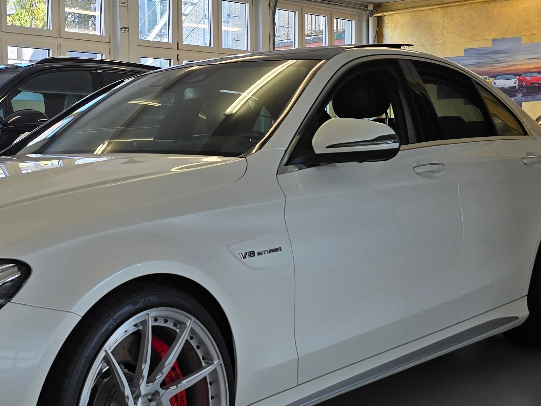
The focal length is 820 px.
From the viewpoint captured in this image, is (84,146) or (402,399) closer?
(84,146)

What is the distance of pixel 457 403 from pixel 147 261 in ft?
5.73

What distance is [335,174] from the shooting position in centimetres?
258

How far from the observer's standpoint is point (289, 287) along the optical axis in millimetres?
2317

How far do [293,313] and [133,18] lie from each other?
1072cm

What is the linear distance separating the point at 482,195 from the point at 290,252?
1.21m

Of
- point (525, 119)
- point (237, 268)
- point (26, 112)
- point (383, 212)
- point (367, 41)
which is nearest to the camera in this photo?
point (237, 268)

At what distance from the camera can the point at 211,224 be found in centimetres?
213

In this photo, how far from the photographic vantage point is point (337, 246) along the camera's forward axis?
249cm

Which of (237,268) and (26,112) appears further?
(26,112)

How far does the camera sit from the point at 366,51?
3040mm

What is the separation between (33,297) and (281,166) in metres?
0.95

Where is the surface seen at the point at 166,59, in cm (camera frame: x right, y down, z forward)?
(-167, -231, 1302)

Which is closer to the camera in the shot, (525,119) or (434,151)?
(434,151)

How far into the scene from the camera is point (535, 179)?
3.66 meters

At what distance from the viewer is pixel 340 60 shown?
9.43ft

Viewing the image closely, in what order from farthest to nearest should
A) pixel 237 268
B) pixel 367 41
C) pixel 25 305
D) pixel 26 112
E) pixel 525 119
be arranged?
1. pixel 367 41
2. pixel 26 112
3. pixel 525 119
4. pixel 237 268
5. pixel 25 305

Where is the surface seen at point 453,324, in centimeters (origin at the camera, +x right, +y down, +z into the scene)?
(63, 42, 311)

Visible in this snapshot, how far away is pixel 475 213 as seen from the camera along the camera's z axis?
322cm

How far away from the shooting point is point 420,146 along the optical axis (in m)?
3.04

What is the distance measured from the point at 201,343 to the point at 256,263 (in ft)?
0.88

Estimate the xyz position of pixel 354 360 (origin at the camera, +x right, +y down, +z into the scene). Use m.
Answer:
(0.24, 0.47, 2.60)

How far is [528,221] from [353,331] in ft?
4.31
